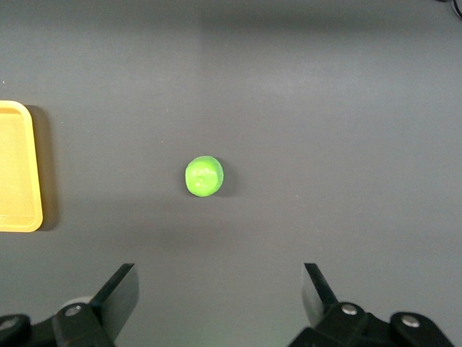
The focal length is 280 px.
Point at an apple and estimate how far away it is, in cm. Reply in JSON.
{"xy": [204, 176], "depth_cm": 49.7}
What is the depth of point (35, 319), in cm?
64.4
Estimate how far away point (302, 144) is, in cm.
55.0
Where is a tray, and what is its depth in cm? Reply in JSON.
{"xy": [18, 170], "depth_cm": 57.8}
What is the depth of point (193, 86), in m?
0.537
